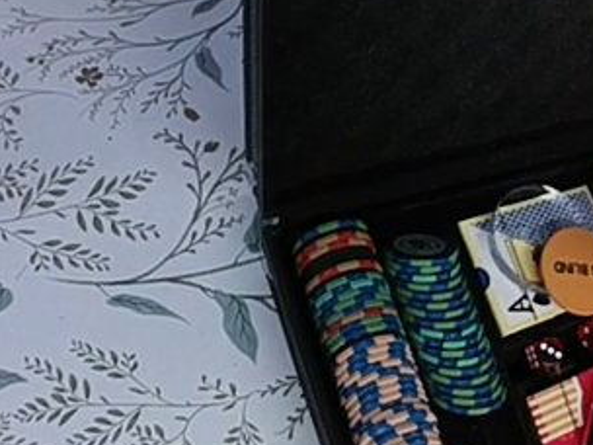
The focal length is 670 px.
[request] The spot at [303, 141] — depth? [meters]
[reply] Depth: 0.298 meters.
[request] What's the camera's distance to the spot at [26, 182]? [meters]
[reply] 0.342 meters.
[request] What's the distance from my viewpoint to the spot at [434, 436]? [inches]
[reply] I'd say 11.3 inches.
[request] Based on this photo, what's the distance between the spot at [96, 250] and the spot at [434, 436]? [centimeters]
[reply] Estimated: 19.0 centimeters.
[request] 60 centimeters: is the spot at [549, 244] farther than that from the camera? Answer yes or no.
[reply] No.
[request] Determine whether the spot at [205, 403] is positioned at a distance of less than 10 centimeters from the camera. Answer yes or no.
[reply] No.
